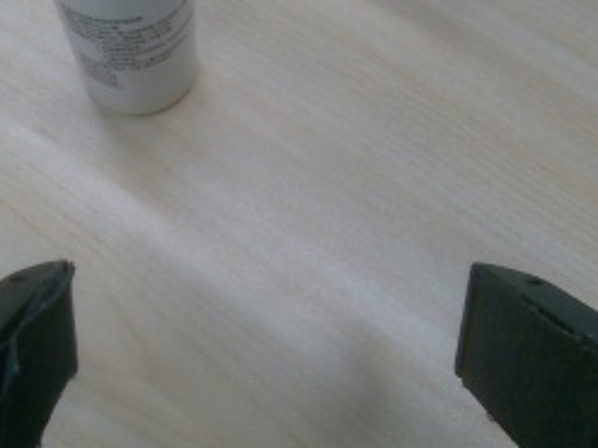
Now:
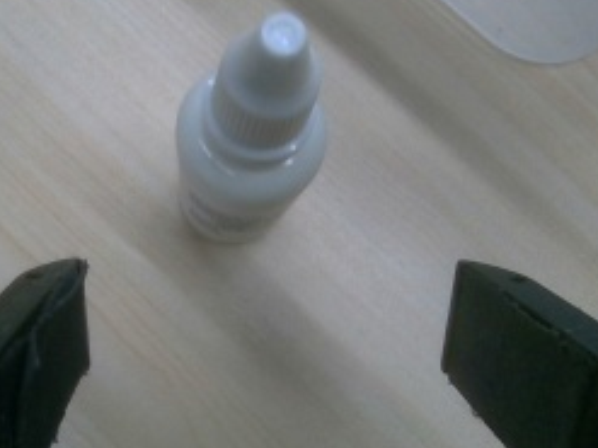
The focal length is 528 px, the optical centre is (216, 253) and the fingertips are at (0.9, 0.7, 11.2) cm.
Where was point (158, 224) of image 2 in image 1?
[64, 108]
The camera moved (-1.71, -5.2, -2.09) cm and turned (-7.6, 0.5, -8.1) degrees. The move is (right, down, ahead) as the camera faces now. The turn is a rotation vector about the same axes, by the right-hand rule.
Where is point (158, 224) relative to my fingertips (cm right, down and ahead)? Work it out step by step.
In image 1: (64, 108)
Lens distortion: small
With the camera's turn undone = (64, 108) rotated by (7.6, -0.5, 8.1) degrees = (80, 7)
Disparity in y = 7 - 224 = -217 px
Pixels from centre = 7 - 253 = -246 px
Depth = (focal length * move down - pixels from centre * move ahead) / disparity = (528 * (-5.2) - (-246) * (-2.09)) / (-217) = (-2745.6 - 514.14) / (-217) = -3259.74 / (-217) = 15.0 cm
Right of the camera = (x - centre x) * depth / focal length = (158 - 216) * 15.0 / 528 = -1.6 cm
Down from the camera = (y - centre y) * depth / focal length = (224 - 253) * 15.0 / 528 = -0.8 cm
From the fingertips = (right, down, depth) - fingertips = (-1.6, -0.8, 15.0) - (0.9, 0.7, 11.2) = (-2.5, -1.5, 3.8) cm
Between the fingers? no
